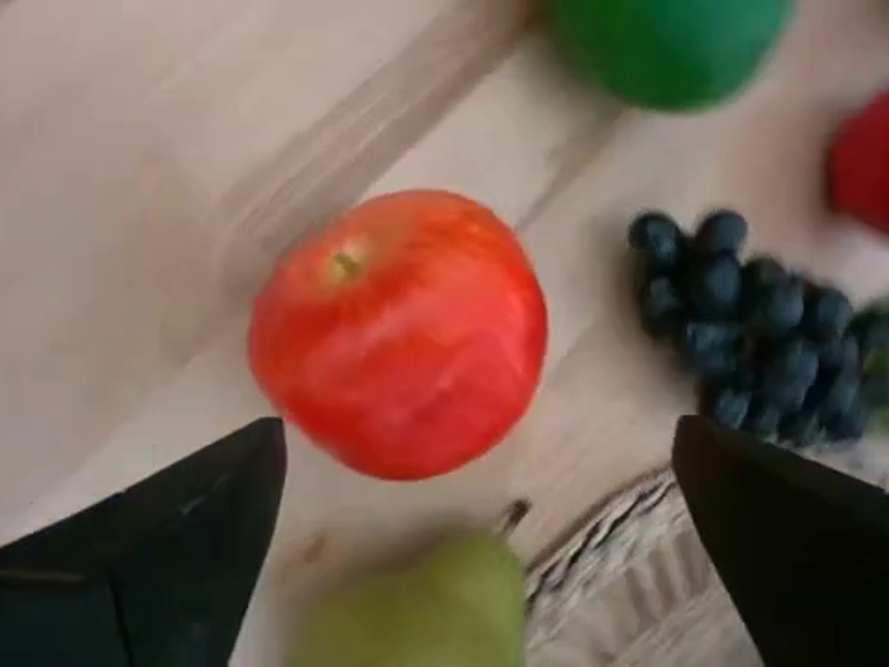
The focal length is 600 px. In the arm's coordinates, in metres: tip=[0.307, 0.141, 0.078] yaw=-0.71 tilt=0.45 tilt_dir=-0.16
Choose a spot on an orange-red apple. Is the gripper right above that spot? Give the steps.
Orange-red apple: pixel (397, 334)
Where the gripper would land: (430, 410)
Offset right in the picture ≈ -0.008 m
Offset up in the picture ≈ 0.017 m
Picture right, in the arm's axes = (cos(yaw), sin(yaw)) = (cos(-0.71), sin(-0.71)) = (0.758, -0.652)
Picture up, in the arm's axes = (-sin(yaw), cos(yaw)) = (0.652, 0.758)
Move = offset right · picture right + offset up · picture up = -0.008 · (0.758, -0.652) + 0.017 · (0.652, 0.758) = (0.005, 0.018) m
New position = tip + move = (0.307, 0.141) + (0.005, 0.018) = (0.312, 0.159) m
Length of the move = √(0.005² + 0.018²) = 0.019 m
Lined up (within 0.02 m)? 0.019 < 0.02, so yes
